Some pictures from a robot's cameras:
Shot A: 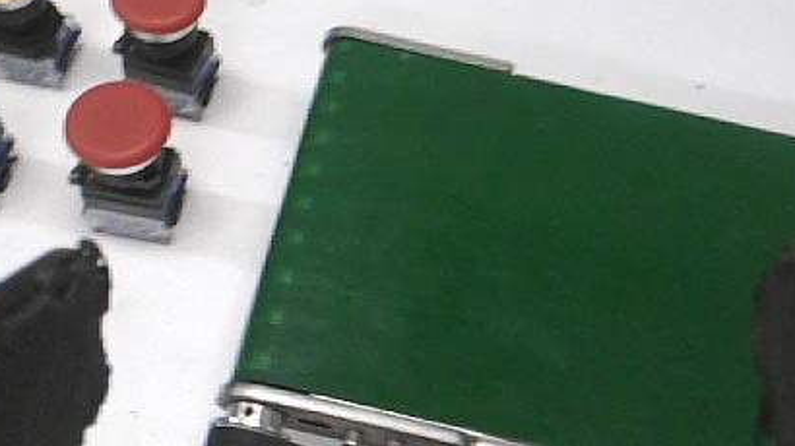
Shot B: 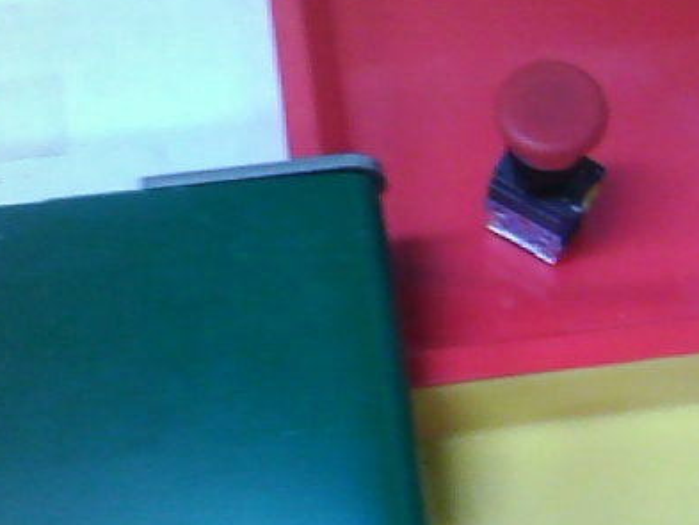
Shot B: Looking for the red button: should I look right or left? right
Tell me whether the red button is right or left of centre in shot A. left
